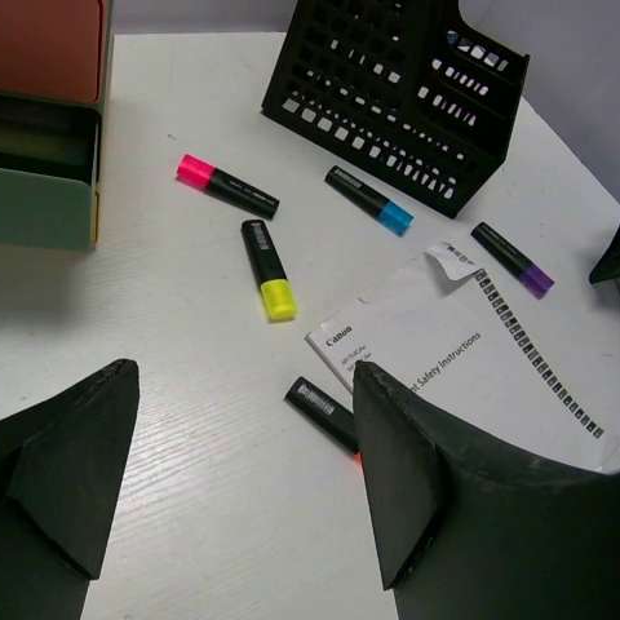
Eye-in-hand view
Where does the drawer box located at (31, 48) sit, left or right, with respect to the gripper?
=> The drawer box located at (31, 48)? left.
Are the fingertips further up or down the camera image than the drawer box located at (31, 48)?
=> The fingertips are further down in the camera image.
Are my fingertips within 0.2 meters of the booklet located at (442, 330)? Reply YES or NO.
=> NO
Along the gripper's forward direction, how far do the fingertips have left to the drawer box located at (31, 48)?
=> Estimated 20.6 centimeters.
